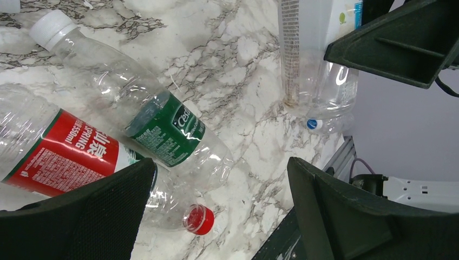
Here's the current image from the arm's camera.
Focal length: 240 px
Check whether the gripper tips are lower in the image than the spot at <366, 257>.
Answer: No.
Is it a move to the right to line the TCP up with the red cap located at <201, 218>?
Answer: No.
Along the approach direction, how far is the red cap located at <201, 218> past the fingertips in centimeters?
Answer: Approx. 1.4 cm.
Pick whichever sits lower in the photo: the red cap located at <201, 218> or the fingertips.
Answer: The red cap located at <201, 218>.
